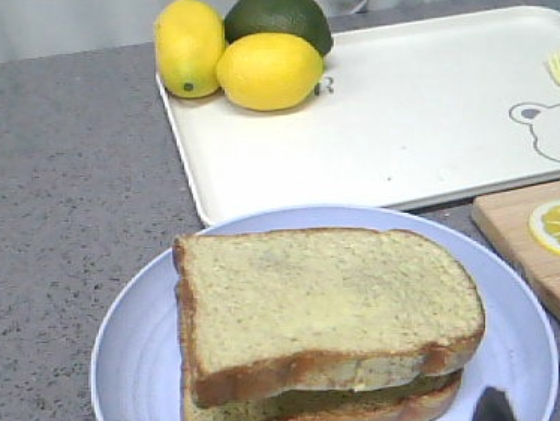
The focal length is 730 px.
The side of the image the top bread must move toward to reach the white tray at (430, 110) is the right.
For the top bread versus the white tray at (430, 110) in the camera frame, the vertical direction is down.
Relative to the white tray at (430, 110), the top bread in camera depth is closer.
